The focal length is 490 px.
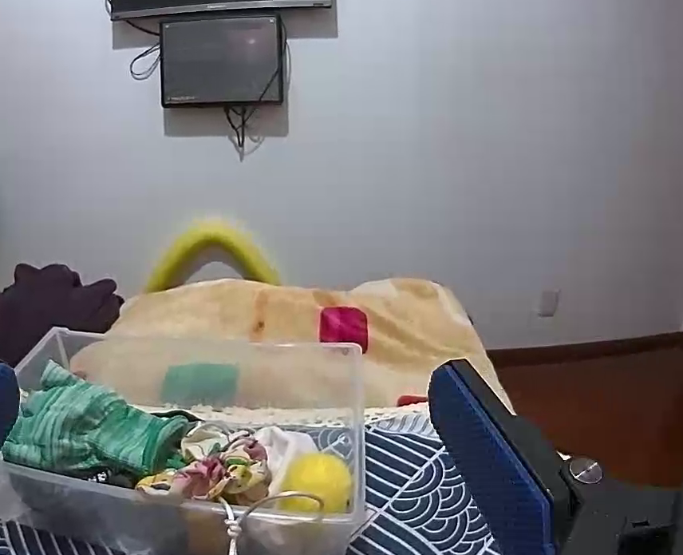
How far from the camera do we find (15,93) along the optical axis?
1.396m

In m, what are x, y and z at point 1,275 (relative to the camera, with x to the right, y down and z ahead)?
(-1.321, 0.015, 1.612)

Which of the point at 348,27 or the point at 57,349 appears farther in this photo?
the point at 348,27

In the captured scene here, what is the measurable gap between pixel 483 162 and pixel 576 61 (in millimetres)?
542

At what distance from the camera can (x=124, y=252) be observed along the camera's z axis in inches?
64.29

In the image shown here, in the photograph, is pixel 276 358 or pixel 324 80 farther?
pixel 324 80

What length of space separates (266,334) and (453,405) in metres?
0.729

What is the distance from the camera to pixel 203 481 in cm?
23.2

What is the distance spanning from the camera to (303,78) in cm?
149.6

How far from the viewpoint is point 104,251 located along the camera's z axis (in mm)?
1623

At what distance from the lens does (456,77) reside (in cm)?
153.0

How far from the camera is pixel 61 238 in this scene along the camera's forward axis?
159.2 centimetres

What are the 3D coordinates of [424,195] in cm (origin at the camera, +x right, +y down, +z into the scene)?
(28.9, -27.0, 165.4)

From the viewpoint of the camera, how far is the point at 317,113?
1.535m

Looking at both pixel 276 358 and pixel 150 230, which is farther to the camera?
pixel 150 230

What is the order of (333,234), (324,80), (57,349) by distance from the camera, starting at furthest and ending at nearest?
(333,234), (324,80), (57,349)

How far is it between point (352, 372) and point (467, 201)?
141.5 centimetres

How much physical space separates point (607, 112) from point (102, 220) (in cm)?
191.4

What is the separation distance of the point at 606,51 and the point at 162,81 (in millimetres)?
1609

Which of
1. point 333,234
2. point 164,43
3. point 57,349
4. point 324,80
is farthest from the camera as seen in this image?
point 333,234

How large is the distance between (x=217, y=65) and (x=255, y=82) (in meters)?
0.132

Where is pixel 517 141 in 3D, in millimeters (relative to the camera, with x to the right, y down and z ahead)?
(635, -448, 1615)

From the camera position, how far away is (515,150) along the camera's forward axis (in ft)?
5.334
